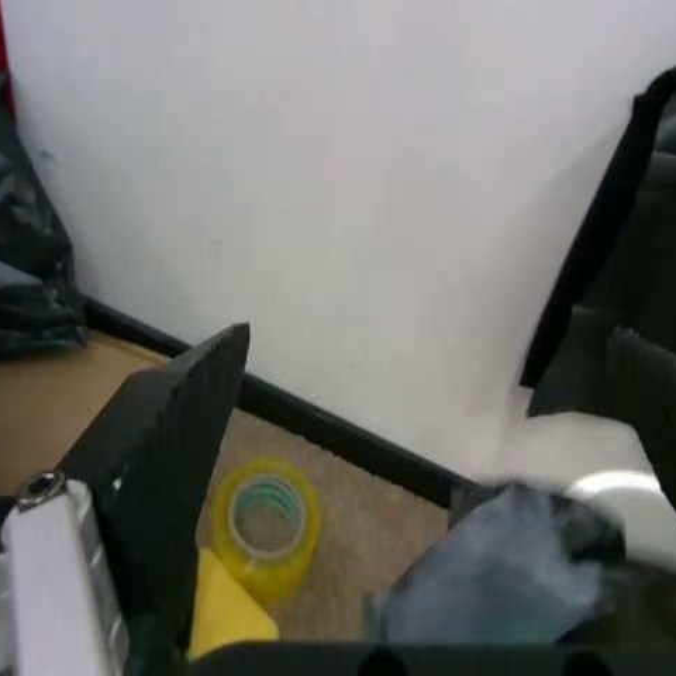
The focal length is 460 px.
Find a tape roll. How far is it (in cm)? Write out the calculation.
Pixel: (268, 564)
Edge pixels: (213, 533), (318, 533)
Apparent size = 318 − 213 = 105 px
Physical size ≈ 11.7 cm
Distance from the camera = focal length × physical size ÷ apparent size = 460 × 11.7 ÷ 105 = 51.3 cm
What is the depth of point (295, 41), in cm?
44.0
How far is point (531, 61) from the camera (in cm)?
41.2
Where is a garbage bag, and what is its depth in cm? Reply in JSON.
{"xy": [11, 302], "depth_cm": 49.3}
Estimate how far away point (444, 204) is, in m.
0.482
